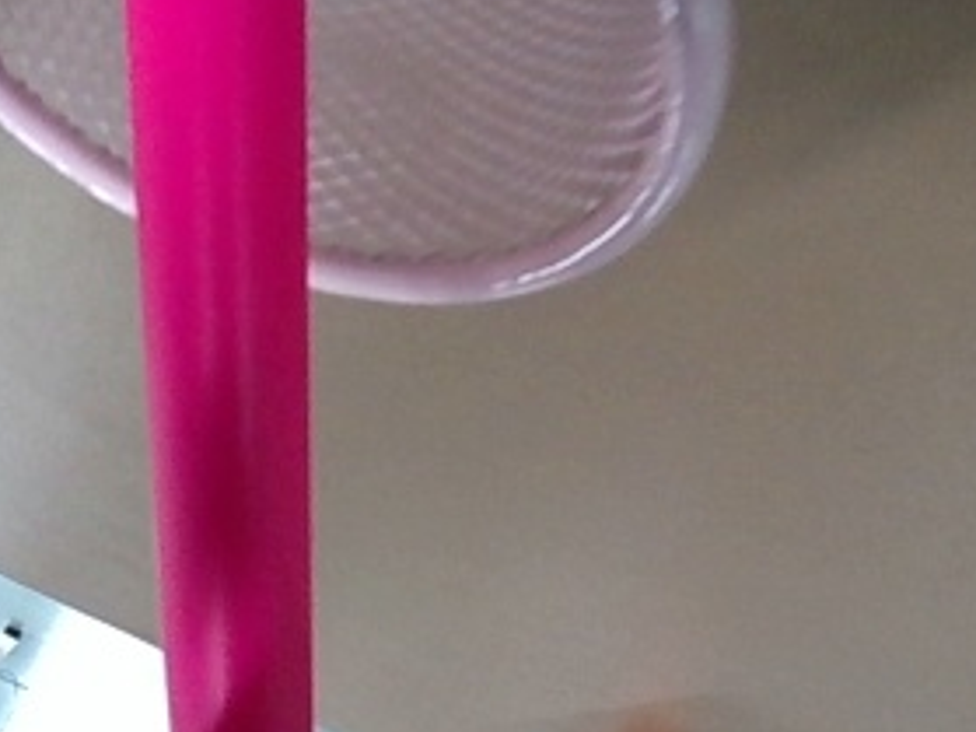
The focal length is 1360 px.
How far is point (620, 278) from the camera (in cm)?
30.2
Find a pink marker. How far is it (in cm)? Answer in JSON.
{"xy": [215, 323], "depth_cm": 10.6}
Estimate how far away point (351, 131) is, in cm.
16.1
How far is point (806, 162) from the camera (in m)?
0.249
